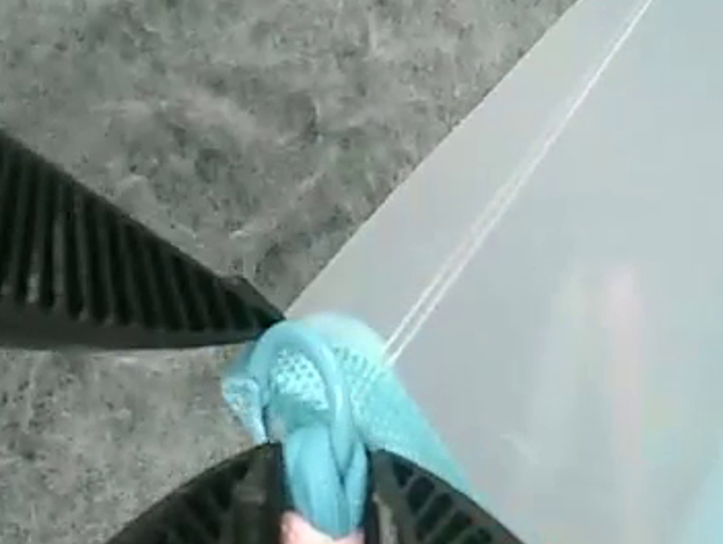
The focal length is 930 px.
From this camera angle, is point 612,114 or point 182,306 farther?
point 612,114

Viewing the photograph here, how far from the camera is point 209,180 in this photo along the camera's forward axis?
0.768 ft

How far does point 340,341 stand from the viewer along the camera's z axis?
0.433ft

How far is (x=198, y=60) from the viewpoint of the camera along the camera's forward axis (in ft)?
0.774

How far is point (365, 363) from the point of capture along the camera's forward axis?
13.2 cm

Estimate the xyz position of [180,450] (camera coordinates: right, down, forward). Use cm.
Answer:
(-4.4, 4.4, 22.7)

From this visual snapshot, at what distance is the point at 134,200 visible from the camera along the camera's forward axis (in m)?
0.229

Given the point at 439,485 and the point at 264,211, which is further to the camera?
the point at 264,211

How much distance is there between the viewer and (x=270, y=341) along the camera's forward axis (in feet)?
0.438

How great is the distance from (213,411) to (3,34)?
0.101 metres

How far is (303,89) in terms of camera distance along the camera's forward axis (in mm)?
243

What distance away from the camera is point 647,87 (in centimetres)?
26.6

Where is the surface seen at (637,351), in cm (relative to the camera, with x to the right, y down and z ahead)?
(7.5, 2.2, 25.0)

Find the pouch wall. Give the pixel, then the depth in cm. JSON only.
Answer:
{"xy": [614, 347], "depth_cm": 24.7}

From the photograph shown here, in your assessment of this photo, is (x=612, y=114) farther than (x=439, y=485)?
Yes

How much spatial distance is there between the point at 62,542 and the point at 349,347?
4.80 inches

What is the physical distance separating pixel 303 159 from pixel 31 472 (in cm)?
10.1

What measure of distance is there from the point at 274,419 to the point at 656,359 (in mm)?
152
